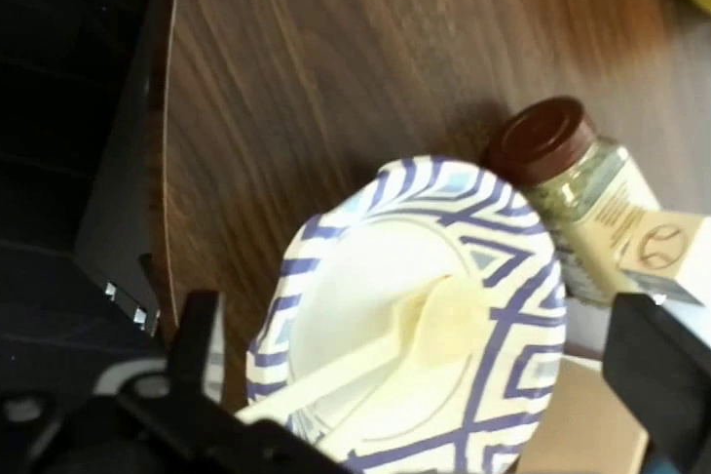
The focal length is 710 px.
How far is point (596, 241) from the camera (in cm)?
31.0
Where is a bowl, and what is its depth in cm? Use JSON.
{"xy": [520, 304], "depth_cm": 28.1}
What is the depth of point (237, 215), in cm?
27.8
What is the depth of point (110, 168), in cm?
118.3
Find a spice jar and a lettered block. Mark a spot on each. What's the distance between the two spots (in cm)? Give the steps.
Spice jar: at (589, 202), depth ≈ 30.6 cm
Lettered block: at (683, 256), depth ≈ 29.4 cm
Offset in the image plane ≈ 4.0 cm
Depth offset = 30.6 − 29.4 = 1.2 cm
Straight-line distance = √(offset in the image plane² + depth offset²) = √(4.0² + 1.2²) = 4.2 cm
